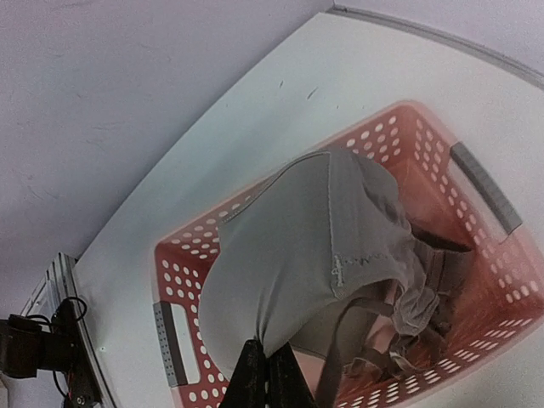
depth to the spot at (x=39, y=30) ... 0.254 metres
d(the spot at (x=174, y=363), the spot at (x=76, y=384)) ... 0.280 metres
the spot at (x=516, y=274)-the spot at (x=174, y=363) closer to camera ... the spot at (x=516, y=274)
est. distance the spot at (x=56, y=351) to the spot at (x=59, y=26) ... 0.457 metres
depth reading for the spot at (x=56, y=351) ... 0.316 metres
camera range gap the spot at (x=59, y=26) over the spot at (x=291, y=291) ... 0.176 metres
